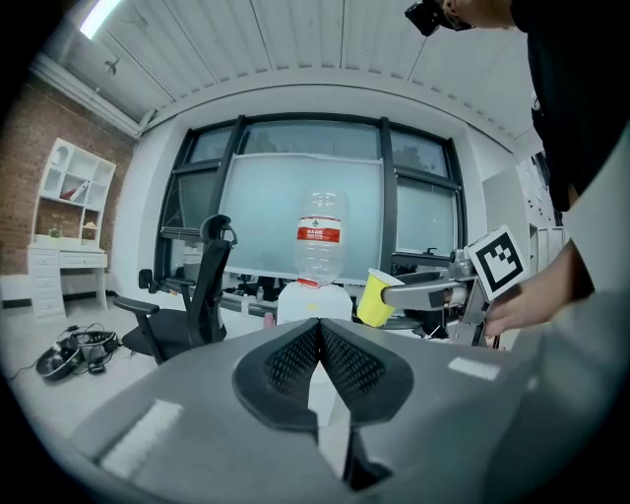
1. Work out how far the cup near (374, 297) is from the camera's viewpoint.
20.8 centimeters.
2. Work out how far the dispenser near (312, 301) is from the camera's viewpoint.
55.0 centimeters.
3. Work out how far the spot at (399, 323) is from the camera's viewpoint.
123.8 centimeters.
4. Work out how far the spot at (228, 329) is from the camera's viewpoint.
94.5 centimeters.
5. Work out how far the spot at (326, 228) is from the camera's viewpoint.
59.2 centimeters.
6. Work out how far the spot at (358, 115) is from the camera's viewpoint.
126.6 centimeters.
